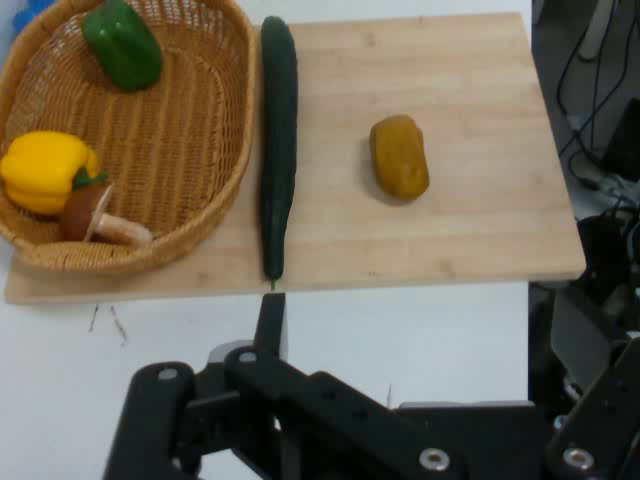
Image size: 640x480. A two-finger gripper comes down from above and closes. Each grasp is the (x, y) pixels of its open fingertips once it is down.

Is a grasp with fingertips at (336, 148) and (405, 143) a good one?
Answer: No

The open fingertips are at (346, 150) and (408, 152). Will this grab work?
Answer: No

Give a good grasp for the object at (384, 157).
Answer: [[362, 166], [432, 159]]

